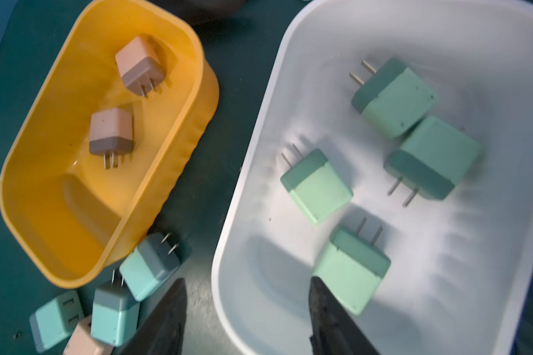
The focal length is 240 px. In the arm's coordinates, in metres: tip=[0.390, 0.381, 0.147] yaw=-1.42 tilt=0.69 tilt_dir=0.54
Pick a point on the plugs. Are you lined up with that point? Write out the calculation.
Plugs: pixel (318, 185)
Spot straight below the gripper: (289, 247)
Gap right in the image ≈ 0.028 m
Gap up in the image ≈ 0.049 m
Image right, in the arm's axes = (cos(yaw), sin(yaw)) = (cos(-1.42), sin(-1.42)) = (0.150, -0.989)
Image up, in the arm's axes = (-sin(yaw), cos(yaw)) = (0.989, 0.150)
Move = gap right × image right + gap up × image up = 0.028 × (0.150, -0.989) + 0.049 × (0.989, 0.150) = (0.053, -0.020) m
New position = tip + move = (0.390, 0.381) + (0.053, -0.020) = (0.443, 0.361) m
Length of the move = √(0.053² + (-0.020)²) = 0.057 m
Lined up (within 0.02 m)? 0.057 ≥ 0.02, so no
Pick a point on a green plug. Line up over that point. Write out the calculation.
Green plug: pixel (352, 271)
Spot straight below the gripper: (289, 247)
Gap right in the image ≈ 0.049 m
Gap up in the image ≈ -0.009 m
Image right, in the arm's axes = (cos(yaw), sin(yaw)) = (cos(-1.42), sin(-1.42)) = (0.150, -0.989)
Image up, in the arm's axes = (-sin(yaw), cos(yaw)) = (0.989, 0.150)
Move = gap right × image right + gap up × image up = 0.049 × (0.150, -0.989) + (-0.009) × (0.989, 0.150) = (-0.002, -0.050) m
New position = tip + move = (0.390, 0.381) + (-0.002, -0.050) = (0.388, 0.331) m
Length of the move = √((-0.002)² + (-0.050)²) = 0.050 m
Lined up already (within 0.02 m)? 0.050 ≥ 0.02, so no
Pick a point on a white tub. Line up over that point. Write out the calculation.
White tub: pixel (470, 273)
Spot straight below the gripper: (289, 247)
Gap right in the image ≈ 0.119 m
Gap up in the image ≈ -0.005 m
Image right, in the arm's axes = (cos(yaw), sin(yaw)) = (cos(-1.42), sin(-1.42)) = (0.150, -0.989)
Image up, in the arm's axes = (-sin(yaw), cos(yaw)) = (0.989, 0.150)
Move = gap right × image right + gap up × image up = 0.119 × (0.150, -0.989) + (-0.005) × (0.989, 0.150) = (0.013, -0.118) m
New position = tip + move = (0.390, 0.381) + (0.013, -0.118) = (0.403, 0.263) m
Length of the move = √(0.013² + (-0.118)²) = 0.119 m
Lined up already (within 0.02 m)? 0.119 ≥ 0.02, so no
